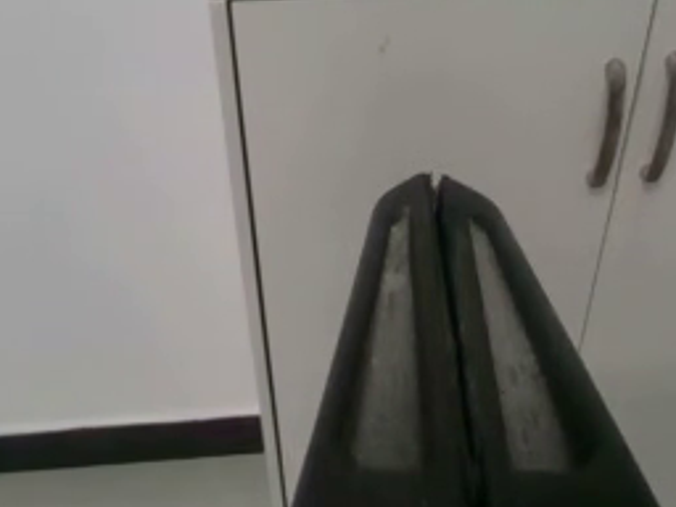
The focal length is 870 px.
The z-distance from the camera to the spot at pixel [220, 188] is 83.5 centimeters.
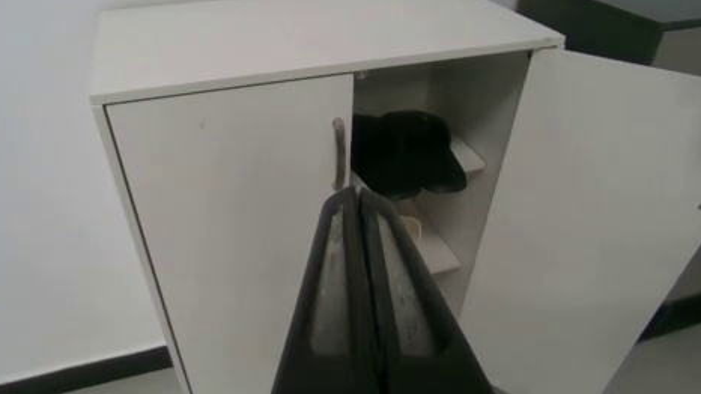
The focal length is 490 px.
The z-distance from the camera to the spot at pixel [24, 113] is 63.4 centimeters.
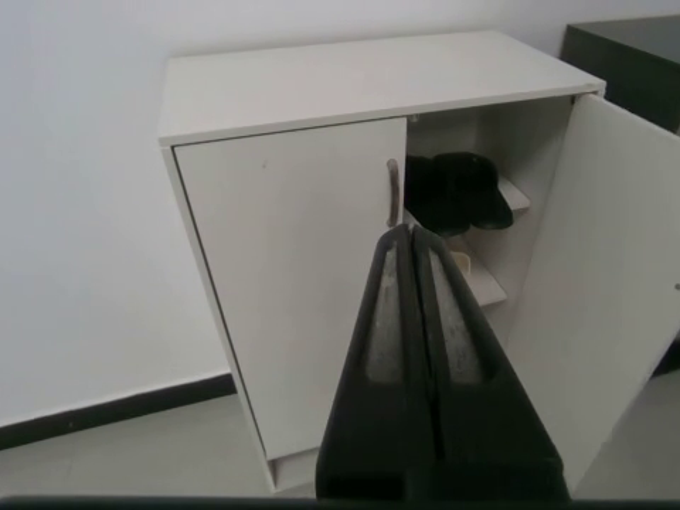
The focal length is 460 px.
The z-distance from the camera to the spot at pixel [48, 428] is 97.8 centimeters.
